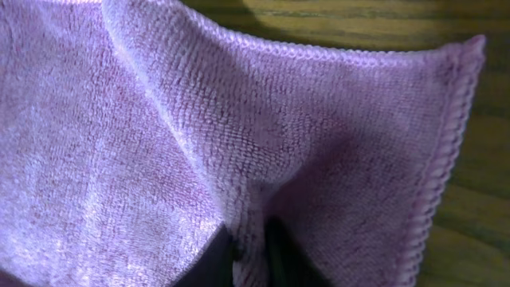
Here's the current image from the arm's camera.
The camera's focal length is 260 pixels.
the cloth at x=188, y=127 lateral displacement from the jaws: 2.5 centimeters to the left.
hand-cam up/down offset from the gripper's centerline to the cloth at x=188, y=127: 3.4 centimeters up.
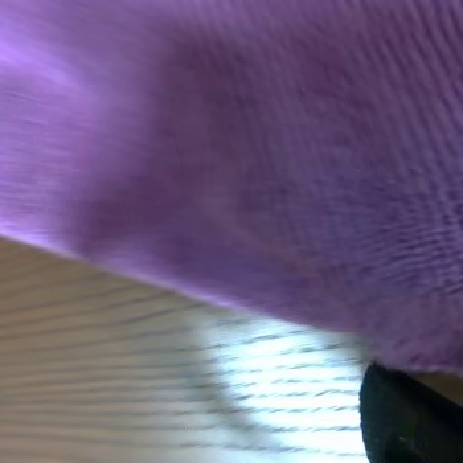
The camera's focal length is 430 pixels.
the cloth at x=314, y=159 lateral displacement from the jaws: 3.3 centimeters to the right.
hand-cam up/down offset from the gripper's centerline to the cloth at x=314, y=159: 4.7 centimeters up.
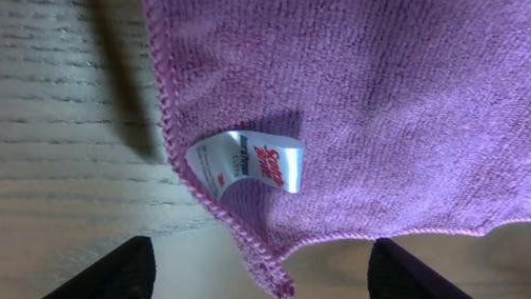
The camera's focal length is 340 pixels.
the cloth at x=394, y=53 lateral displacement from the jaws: 3.8 centimeters to the right.
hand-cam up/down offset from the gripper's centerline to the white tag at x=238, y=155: 2.0 centimeters up.
